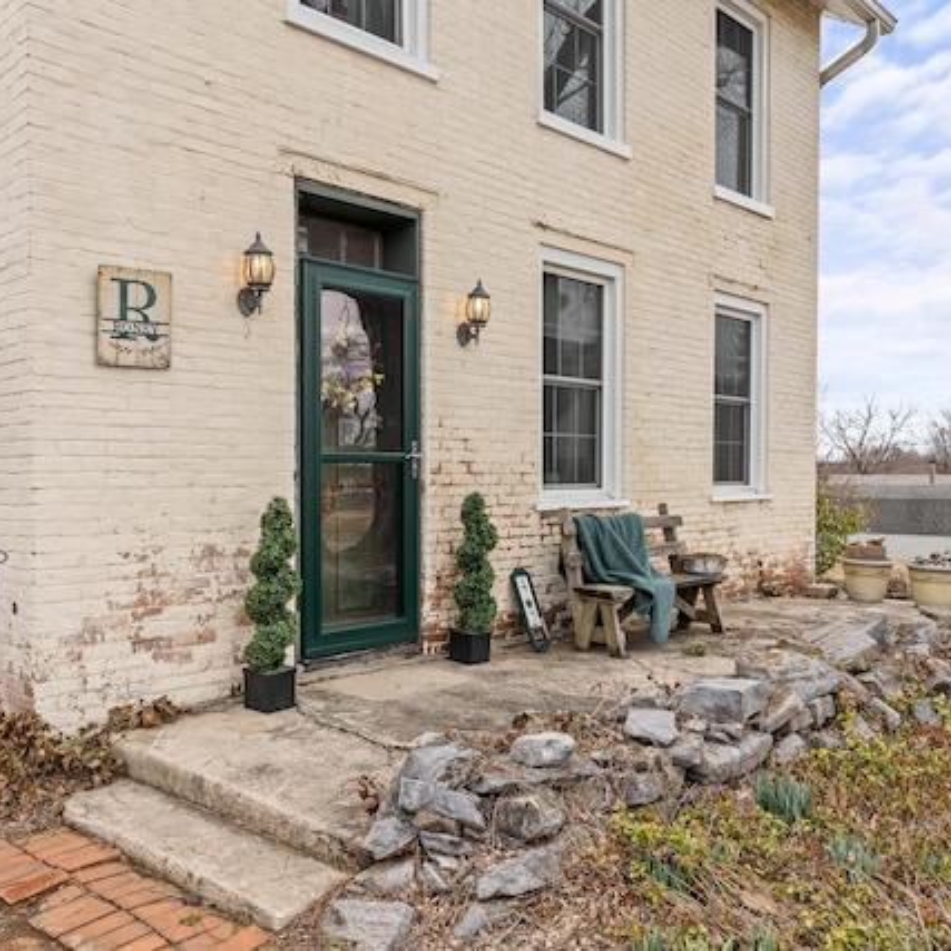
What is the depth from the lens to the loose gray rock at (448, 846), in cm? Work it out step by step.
Opposite edges: (419, 840), (471, 848)
Physical size across the line of sight ≈ 17.6 cm
Apparent size = √((471 - 419)² + (848 - 840)²) = 53 px
Focal length ≈ 890 px
Depth = focal length · physical size / apparent size = 890 · 17.6 / 53 = 295.5 cm
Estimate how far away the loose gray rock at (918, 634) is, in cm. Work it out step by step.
Opposite edges: (895, 633), (939, 633)
Physical size across the line of sight ≈ 30.2 cm
Apparent size = 939 - 895 = 44 px
Depth = focal length · physical size / apparent size = 890 · 30.2 / 44 = 610.9 cm
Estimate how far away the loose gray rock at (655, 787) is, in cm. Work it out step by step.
Opposite edges: (619, 790), (684, 782)
Physical size across the line of sight ≈ 24.8 cm
Apparent size = √((684 - 619)² + (790 - 782)²) = 65 px
Depth = focal length · physical size / apparent size = 890 · 24.8 / 65 = 339.6 cm
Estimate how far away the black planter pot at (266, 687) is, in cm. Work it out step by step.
Opposite edges: (243, 689), (295, 689)
Physical size across the line of sight ≈ 26.1 cm
Apparent size = 295 - 243 = 52 px
Depth = focal length · physical size / apparent size = 890 · 26.1 / 52 = 446.7 cm
